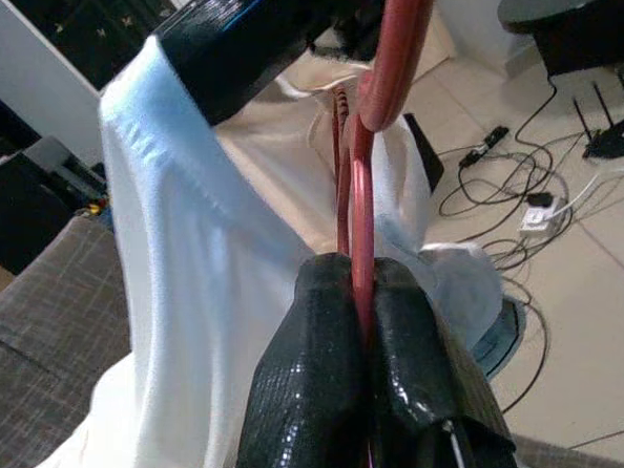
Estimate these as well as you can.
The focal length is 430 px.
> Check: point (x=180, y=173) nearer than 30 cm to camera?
yep
